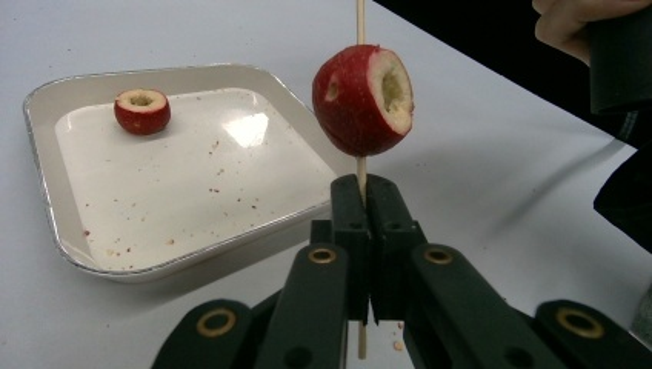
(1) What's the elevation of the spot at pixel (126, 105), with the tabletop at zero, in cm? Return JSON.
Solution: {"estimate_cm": 2.1}
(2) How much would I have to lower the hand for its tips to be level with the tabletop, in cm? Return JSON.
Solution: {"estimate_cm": 6.1}
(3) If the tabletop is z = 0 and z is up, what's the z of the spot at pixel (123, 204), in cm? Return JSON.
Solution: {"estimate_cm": 0.0}
